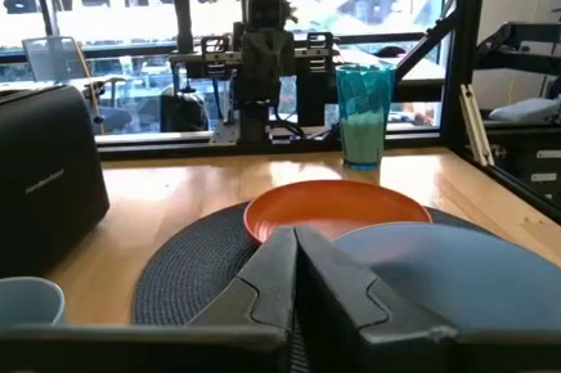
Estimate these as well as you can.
Suppose the image is cut down the middle and the two halves trade places. Would the part of the dark placemat at pixel (180, 269) then sit in the right-hand half? yes
The dark placemat at pixel (180, 269) would vanish from the frame earliest under a pan in which direction, right or left? right
